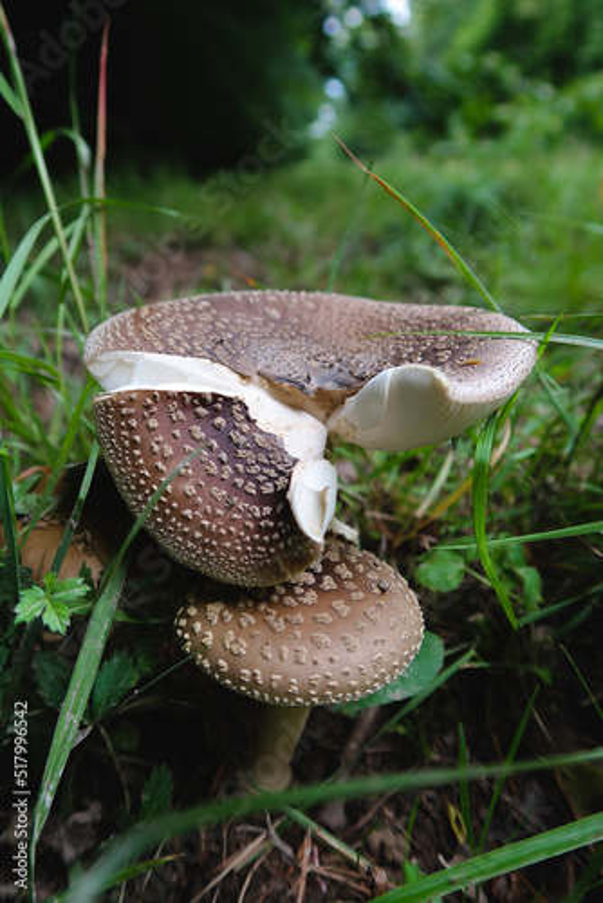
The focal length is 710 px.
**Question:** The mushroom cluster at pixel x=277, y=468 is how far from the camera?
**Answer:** 17.7 centimeters

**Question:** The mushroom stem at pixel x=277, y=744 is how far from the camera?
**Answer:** 20.8 centimeters

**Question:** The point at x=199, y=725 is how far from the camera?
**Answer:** 21.3 centimeters

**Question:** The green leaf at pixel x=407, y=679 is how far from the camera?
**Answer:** 19.6 centimeters

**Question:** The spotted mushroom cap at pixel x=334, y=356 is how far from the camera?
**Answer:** 20.6 centimeters

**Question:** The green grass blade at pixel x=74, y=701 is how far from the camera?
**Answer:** 16.5 centimeters

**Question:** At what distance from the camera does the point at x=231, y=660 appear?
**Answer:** 17.1 centimeters

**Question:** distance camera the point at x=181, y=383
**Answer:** 18.3 centimeters

